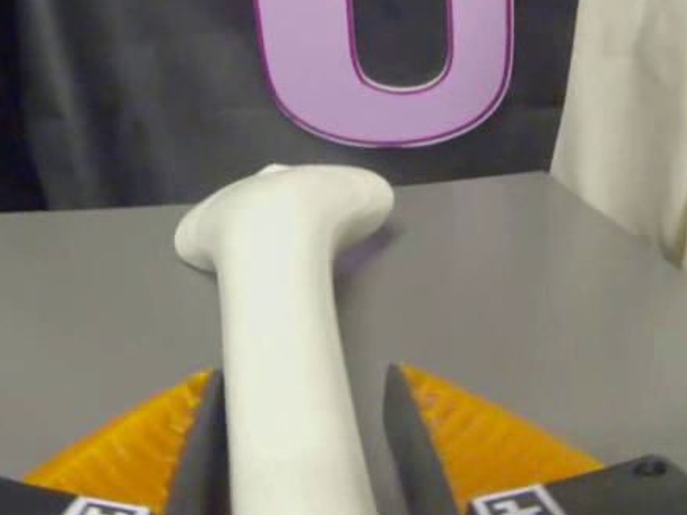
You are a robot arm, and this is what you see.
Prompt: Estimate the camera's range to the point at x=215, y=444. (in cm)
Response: The depth is 11.7 centimeters.

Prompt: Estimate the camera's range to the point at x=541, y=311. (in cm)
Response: The depth is 20.1 centimeters.

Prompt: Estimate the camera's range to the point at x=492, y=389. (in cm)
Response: The depth is 16.3 centimeters.

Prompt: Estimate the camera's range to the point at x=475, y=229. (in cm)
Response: The depth is 27.8 centimeters.

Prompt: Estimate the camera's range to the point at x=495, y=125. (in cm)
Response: The depth is 55.2 centimeters.

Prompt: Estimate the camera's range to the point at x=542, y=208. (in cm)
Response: The depth is 29.3 centimeters.

